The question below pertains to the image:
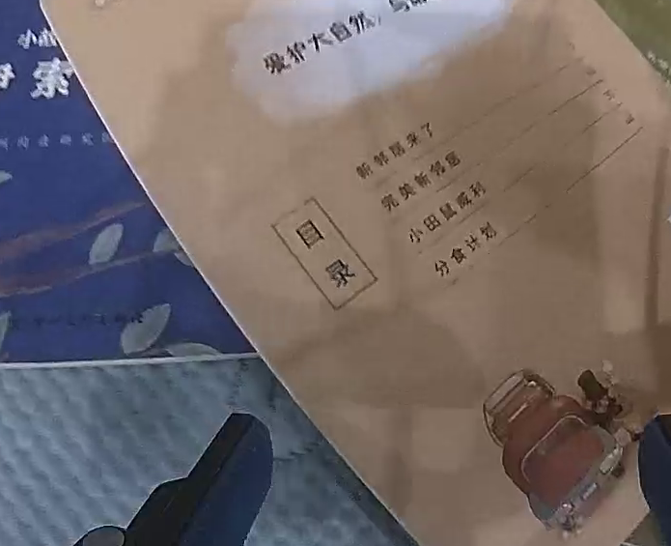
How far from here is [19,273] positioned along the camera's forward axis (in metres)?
0.128

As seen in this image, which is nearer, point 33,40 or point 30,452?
point 30,452

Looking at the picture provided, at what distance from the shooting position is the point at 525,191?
0.147 metres

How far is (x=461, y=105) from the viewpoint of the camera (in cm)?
14.9

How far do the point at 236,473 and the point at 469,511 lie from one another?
0.063 m

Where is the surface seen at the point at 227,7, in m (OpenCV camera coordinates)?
(-0.032, -0.071, 0.148)

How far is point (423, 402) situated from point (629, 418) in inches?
2.19

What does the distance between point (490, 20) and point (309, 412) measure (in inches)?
4.67

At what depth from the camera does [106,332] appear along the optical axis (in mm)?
130

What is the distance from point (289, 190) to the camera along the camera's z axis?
14.0cm

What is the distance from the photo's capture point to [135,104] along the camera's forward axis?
143 millimetres

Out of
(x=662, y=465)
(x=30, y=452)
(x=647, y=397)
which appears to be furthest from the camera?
(x=647, y=397)

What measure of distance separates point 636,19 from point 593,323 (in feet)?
0.385

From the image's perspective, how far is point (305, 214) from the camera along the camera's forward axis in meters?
0.139

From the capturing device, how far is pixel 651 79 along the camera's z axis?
16.3 cm

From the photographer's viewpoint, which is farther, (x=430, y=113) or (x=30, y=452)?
(x=430, y=113)

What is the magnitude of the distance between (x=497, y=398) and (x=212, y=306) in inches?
2.78

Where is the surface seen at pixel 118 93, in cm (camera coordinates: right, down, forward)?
(-5.8, -4.6, 14.3)

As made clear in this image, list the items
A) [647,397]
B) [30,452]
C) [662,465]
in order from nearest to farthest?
[662,465] < [30,452] < [647,397]

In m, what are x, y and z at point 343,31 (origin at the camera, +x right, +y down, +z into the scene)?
(0.000, -0.064, 0.149)

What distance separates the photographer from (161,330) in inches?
5.25

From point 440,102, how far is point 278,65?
0.044 meters
